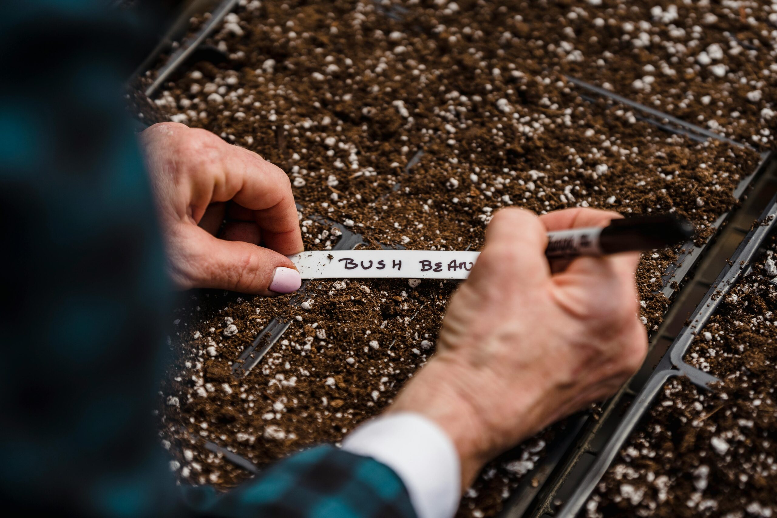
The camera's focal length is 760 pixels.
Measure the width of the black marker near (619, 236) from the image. Roughly 14 millimetres
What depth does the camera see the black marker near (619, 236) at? Roughly 342 millimetres
